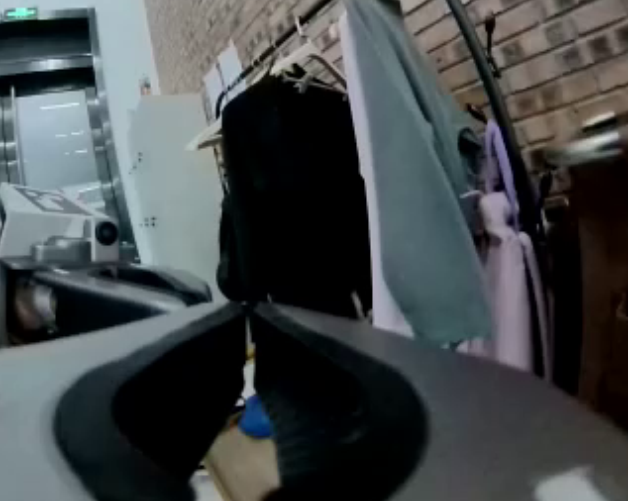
Operator: The spot at (x=145, y=238) — depth?
A. 141.3 centimetres
B. 225.8 centimetres
Robot: B
Operator: What's the depth to the spot at (x=434, y=325)?
A. 41.3 centimetres
B. 23.0 centimetres
Robot: A
Operator: distance from the spot at (x=315, y=16) to the spot at (x=90, y=90)?
A. 128.6 centimetres
B. 91.2 centimetres
C. 256.0 centimetres
D. 181.5 centimetres
Robot: C
